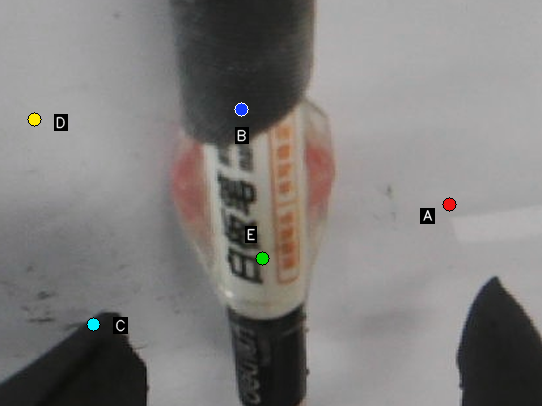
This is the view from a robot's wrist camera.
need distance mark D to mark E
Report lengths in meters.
0.049m

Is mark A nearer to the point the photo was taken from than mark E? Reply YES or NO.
NO

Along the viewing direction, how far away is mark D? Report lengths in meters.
0.118m

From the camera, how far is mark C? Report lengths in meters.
0.111m

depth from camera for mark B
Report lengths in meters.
0.089m

